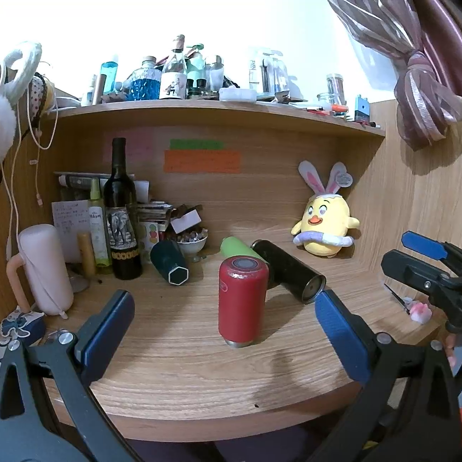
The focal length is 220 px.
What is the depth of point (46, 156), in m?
0.329
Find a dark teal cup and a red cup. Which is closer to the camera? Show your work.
Dark teal cup: pixel (168, 263), depth ≈ 41.9 cm
Red cup: pixel (242, 300), depth ≈ 24.5 cm
Comparison: 24.5 < 41.9
Closer to the camera: red cup
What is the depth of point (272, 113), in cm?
35.7
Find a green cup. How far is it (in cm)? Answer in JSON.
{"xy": [236, 249], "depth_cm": 48.1}
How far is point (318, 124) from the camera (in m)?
0.400
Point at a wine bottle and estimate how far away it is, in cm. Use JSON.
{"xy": [122, 213], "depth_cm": 38.8}
